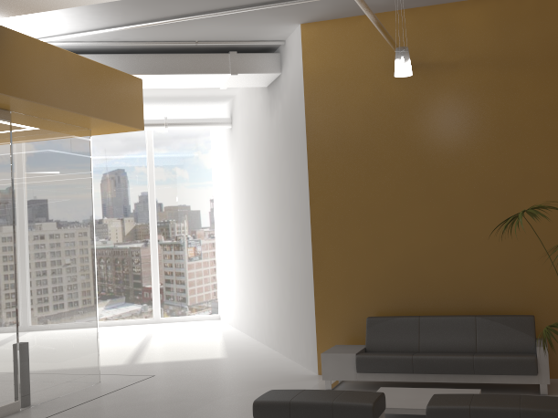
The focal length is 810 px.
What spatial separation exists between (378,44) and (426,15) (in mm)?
663

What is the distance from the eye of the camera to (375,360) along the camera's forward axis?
901cm

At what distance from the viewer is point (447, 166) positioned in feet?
32.5

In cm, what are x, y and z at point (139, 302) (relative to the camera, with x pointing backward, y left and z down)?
(-1779, 309, 207)

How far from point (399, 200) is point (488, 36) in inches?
86.6

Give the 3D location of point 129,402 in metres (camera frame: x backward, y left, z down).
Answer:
(-8.95, 1.67, 2.15)

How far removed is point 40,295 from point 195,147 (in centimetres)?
947

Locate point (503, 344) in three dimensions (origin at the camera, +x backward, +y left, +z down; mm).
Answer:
(-9199, -2489, 1507)

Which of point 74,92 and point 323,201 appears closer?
point 74,92

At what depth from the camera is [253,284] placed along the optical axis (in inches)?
560

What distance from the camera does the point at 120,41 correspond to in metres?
10.8

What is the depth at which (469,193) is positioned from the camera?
9826 millimetres

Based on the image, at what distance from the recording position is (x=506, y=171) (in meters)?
9.71

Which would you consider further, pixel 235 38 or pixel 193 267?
pixel 193 267

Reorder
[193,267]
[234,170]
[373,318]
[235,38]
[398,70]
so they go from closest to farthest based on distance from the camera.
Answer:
[398,70]
[373,318]
[235,38]
[234,170]
[193,267]

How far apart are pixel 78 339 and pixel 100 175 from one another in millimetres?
8346

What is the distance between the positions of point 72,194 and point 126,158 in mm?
8079

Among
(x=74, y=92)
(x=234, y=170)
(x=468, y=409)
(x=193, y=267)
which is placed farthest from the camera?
(x=193, y=267)

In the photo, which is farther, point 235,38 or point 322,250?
point 235,38

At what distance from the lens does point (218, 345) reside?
13622mm

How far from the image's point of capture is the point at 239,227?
50.3 ft

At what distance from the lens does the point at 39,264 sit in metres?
9.13

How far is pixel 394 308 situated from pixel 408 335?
1.87ft
